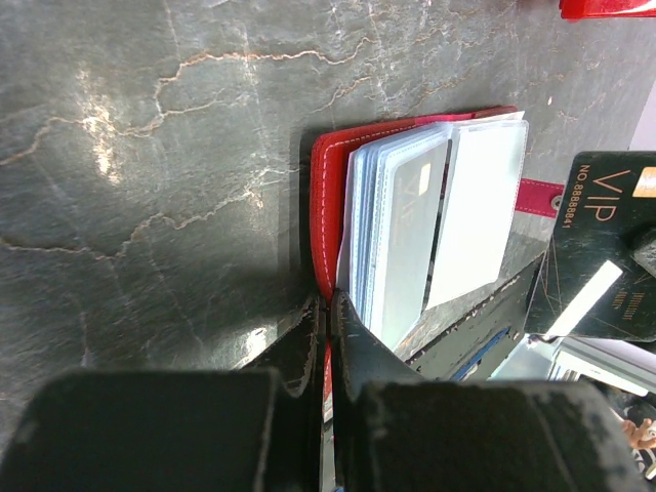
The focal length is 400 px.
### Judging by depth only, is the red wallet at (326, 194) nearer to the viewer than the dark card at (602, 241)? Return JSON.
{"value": true}

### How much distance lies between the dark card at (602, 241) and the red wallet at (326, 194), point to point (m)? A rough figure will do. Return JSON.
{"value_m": 0.11}

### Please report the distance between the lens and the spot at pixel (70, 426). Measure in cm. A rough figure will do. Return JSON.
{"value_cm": 3}

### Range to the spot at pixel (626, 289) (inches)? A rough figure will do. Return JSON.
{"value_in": 6}

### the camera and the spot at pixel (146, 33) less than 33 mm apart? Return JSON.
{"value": false}

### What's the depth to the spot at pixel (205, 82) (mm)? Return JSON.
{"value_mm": 93}

